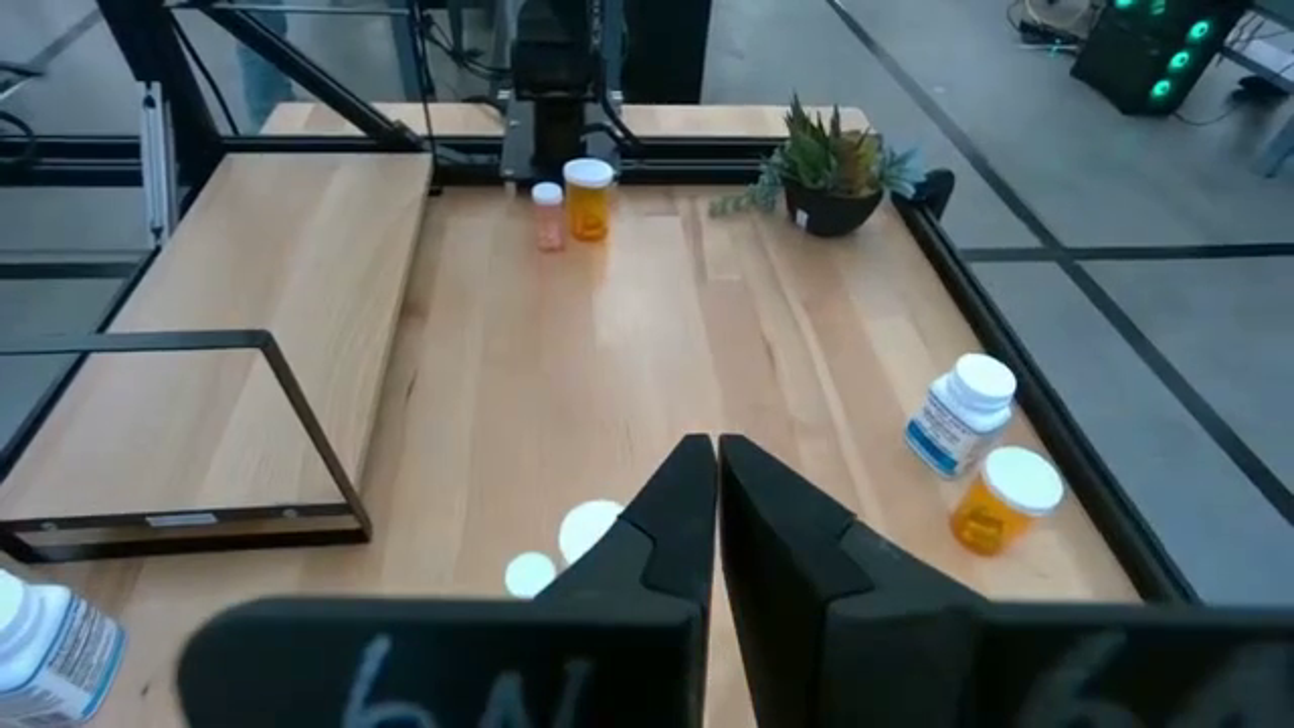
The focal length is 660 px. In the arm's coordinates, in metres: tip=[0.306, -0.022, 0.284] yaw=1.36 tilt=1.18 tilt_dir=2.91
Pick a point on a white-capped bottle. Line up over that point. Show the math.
White-capped bottle: pixel (959, 423)
Going straight down, the gripper lands: below the image
Gap right in the image ≈ 0.214 m
Gap up in the image ≈ 0.227 m
Image right, in the arm's axes = (cos(yaw), sin(yaw)) = (cos(1.36), sin(1.36)) = (0.209, 0.978)
Image up, in the arm's axes = (-sin(yaw), cos(yaw)) = (-0.978, 0.209)
Move = gap right × image right + gap up × image up = 0.214 × (0.209, 0.978) + 0.227 × (-0.978, 0.209) = (-0.177, 0.257) m
Goal = tip + move = (0.306, -0.022) + (-0.177, 0.257) = (0.129, 0.235) m
Length of the move = √((-0.177)² + 0.257²) = 0.312 m
Lined up before moving (within 0.02 m)? 0.312 ≥ 0.02, so no
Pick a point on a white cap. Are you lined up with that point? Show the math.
White cap: pixel (1022, 478)
Going straight down, the gripper lands: below the image
Gap right in the image ≈ 0.232 m
Gap up in the image ≈ 0.174 m
Image right, in the arm's axes = (cos(yaw), sin(yaw)) = (cos(1.36), sin(1.36)) = (0.209, 0.978)
Image up, in the arm's axes = (-sin(yaw), cos(yaw)) = (-0.978, 0.209)
Move = gap right × image right + gap up × image up = 0.232 × (0.209, 0.978) + 0.174 × (-0.978, 0.209) = (-0.122, 0.263) m
Goal = tip + move = (0.306, -0.022) + (-0.122, 0.263) = (0.184, 0.241) m
Length of the move = √((-0.122)² + 0.263²) = 0.290 m
Lined up (within 0.02 m)? 0.290 ≥ 0.02, so no
